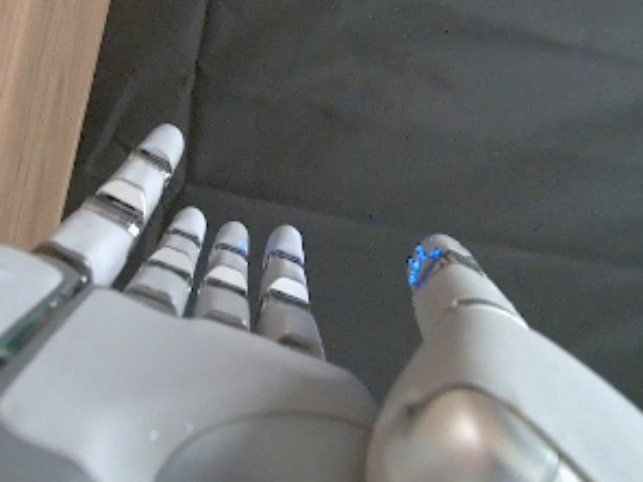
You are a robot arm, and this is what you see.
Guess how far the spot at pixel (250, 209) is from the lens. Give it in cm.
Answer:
49.1 cm.
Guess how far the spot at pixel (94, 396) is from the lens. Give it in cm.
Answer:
5.8 cm.
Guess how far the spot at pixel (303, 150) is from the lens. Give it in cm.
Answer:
48.6 cm.
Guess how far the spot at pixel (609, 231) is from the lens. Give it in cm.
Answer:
59.3 cm.
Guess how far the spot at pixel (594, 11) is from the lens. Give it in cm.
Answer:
51.3 cm.
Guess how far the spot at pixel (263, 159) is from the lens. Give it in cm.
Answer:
48.0 cm.
